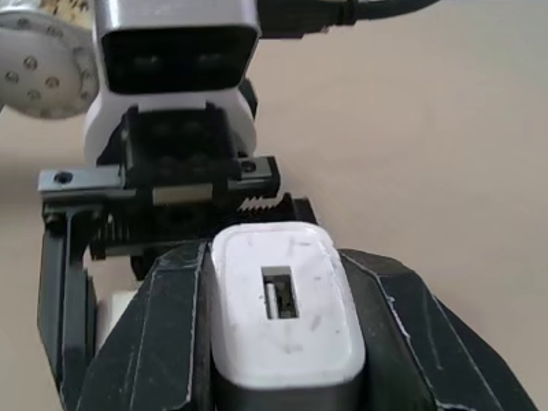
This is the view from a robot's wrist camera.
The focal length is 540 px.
Can you tell how far the surface at column 59, row 76 is from the camera? No need to be exact. 23 cm
Can you tell how far the surface at column 370, row 285 is from the camera? No need to be exact. 8 cm
Can you tell how far the surface at column 121, row 225 is from the camera? No need to be exact. 17 cm
